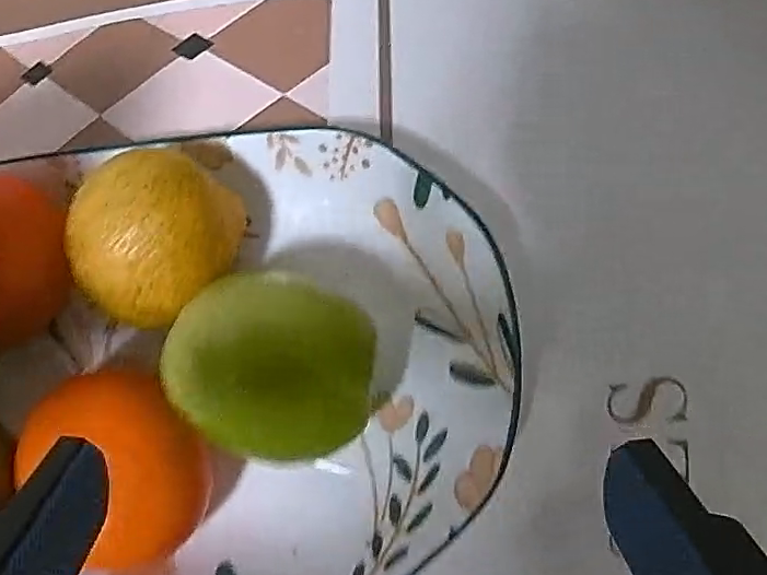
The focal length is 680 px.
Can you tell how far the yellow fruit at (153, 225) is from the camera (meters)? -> Approximately 0.188 m
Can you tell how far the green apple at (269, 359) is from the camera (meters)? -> Approximately 0.172 m
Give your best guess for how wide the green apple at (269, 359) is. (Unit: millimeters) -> Approximately 57 mm
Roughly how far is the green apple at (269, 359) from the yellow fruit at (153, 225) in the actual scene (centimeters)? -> Approximately 5.3 cm
